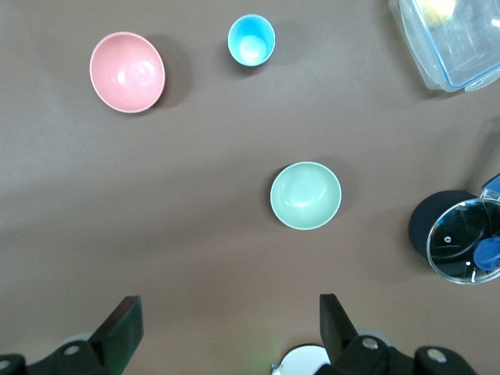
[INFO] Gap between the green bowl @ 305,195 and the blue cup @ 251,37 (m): 0.20 meters
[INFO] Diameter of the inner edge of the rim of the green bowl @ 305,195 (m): 0.12 meters
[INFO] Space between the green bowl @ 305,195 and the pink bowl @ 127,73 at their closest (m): 0.27 meters
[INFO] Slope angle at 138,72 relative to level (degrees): 4°
